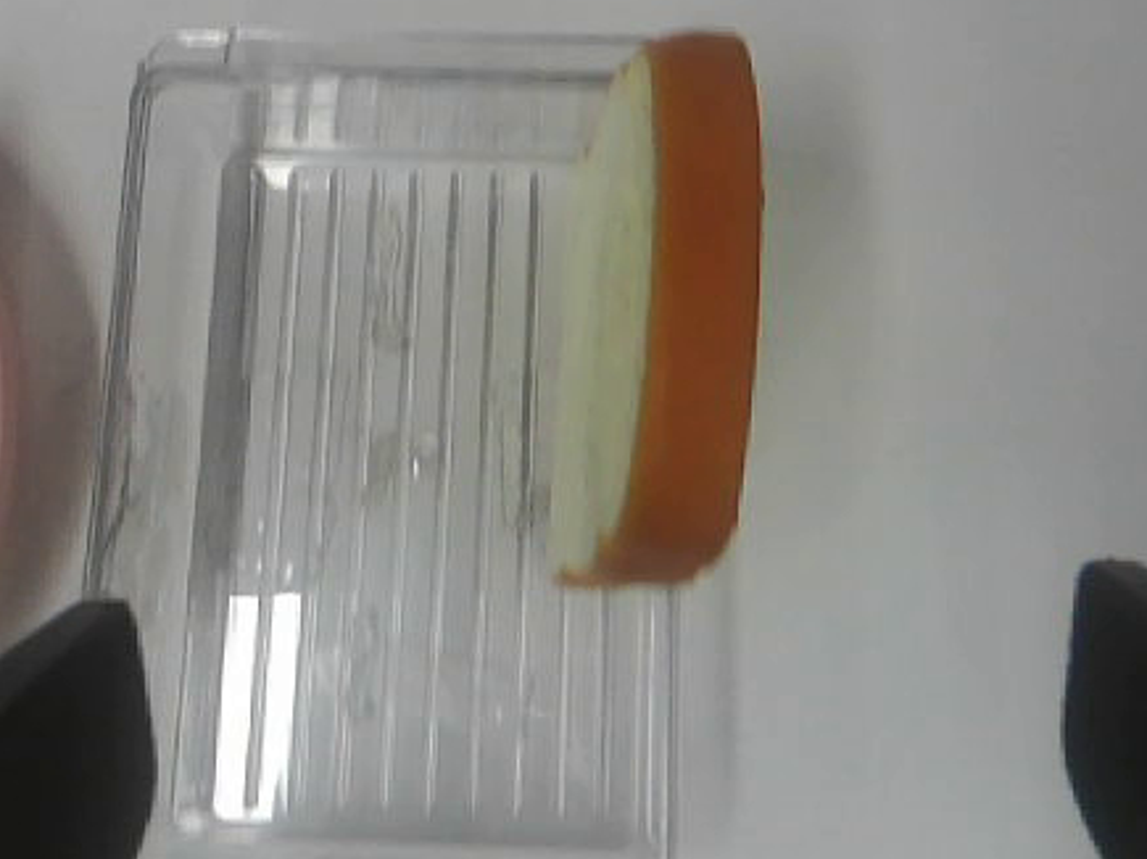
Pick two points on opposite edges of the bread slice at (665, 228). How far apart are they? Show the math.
Actual size: about 9.7 cm
Edges: (644, 580), (678, 35)
Size in pixels = sqrt((678 - 644)^2 + (580 - 35)^2) = 546 px
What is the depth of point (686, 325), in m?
0.206
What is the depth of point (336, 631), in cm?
33.7
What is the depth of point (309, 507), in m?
0.343
